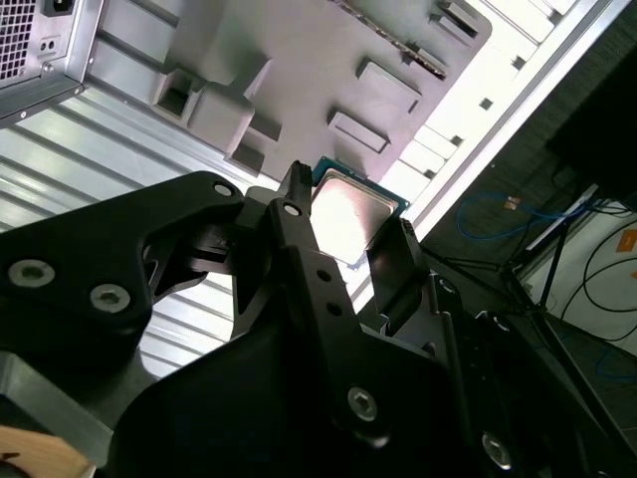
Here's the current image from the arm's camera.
> Based on this photo, what's the distance between pixel (180, 81) and pixel (522, 151)?
1. 197.3 cm
2. 121.0 cm
2
> What's the depth of pixel (180, 81) in this frame?
1. 32.4 cm
2. 15.9 cm
1
> How far are pixel (631, 259) and pixel (115, 374) from each other?
1. 103.9 cm
2. 165.1 cm
2
> If I'm looking through this camera, how far away is pixel (470, 418)?
1. 3.7 cm
2. 7.2 cm
2
> From the viewpoint of this shot, is pixel (522, 151) under 280 cm away?
1. No
2. Yes
2
> Looking at this photo, is pixel (227, 328) farther from the camera than pixel (349, 181)?
1. No
2. Yes
2
> What's the camera depth reading for pixel (115, 374)?
1. 11.2 cm
2. 6.4 cm
2
> i need the depth for pixel (631, 259)
1. 130.6 cm
2. 70.9 cm
1
